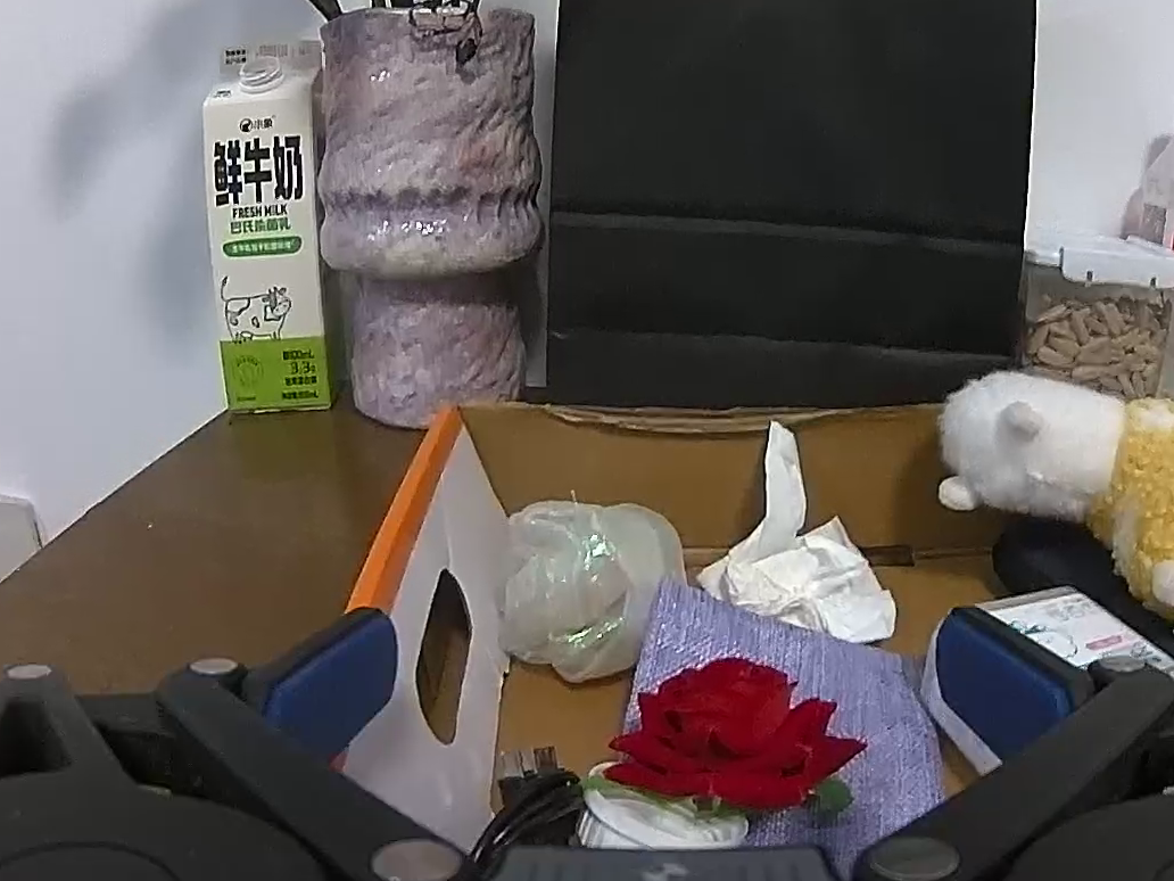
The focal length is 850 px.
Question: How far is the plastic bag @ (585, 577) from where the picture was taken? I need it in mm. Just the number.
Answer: 250

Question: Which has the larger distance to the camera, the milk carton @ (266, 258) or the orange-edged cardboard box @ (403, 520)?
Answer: milk carton

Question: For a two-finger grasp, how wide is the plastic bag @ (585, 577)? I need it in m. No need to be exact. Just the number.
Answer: 0.05

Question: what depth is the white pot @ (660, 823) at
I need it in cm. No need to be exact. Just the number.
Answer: 18

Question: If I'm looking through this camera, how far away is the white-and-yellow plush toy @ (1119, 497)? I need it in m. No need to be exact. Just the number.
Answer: 0.26

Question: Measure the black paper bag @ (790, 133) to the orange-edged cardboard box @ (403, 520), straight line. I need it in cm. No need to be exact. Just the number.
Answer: 30

